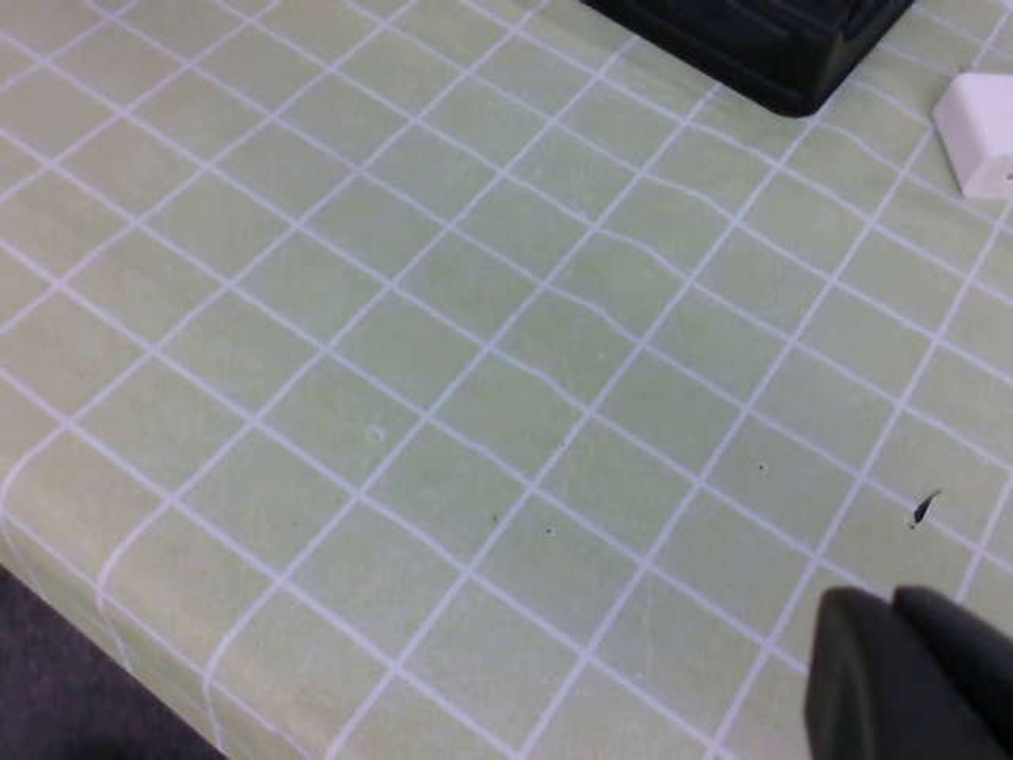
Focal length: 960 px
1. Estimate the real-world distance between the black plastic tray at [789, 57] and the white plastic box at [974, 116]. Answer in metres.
0.089 meters
